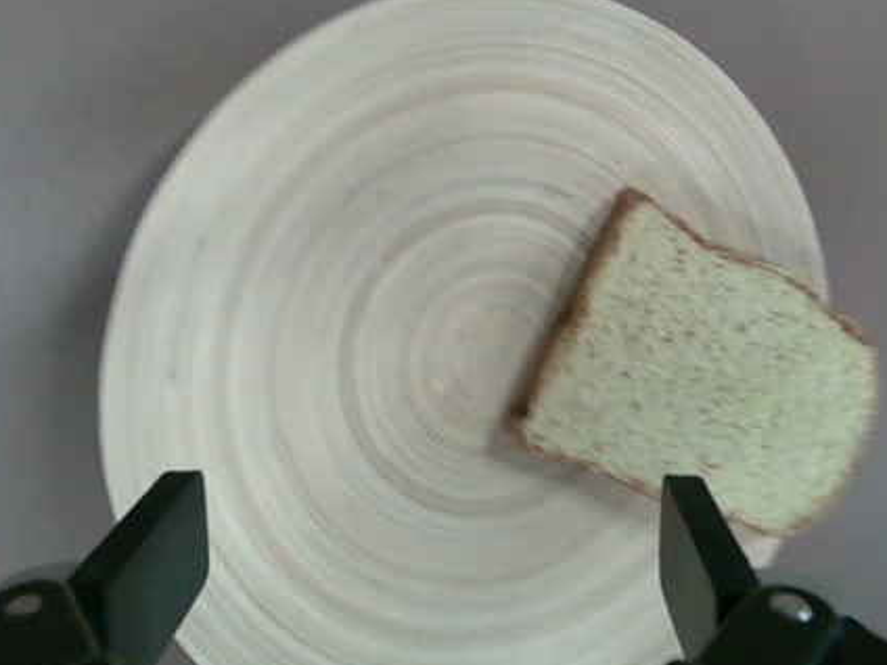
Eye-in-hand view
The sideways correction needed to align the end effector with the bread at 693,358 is 0.098 m right.
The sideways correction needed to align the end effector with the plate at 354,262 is 0.040 m left.
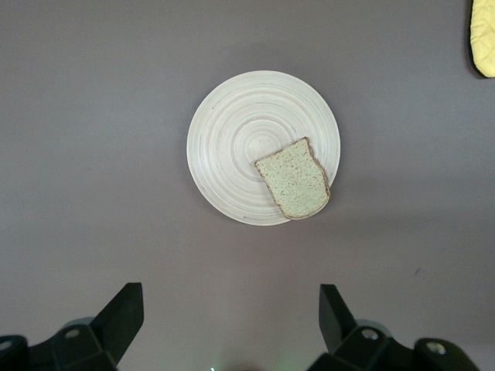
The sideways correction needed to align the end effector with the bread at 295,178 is 0.097 m right.
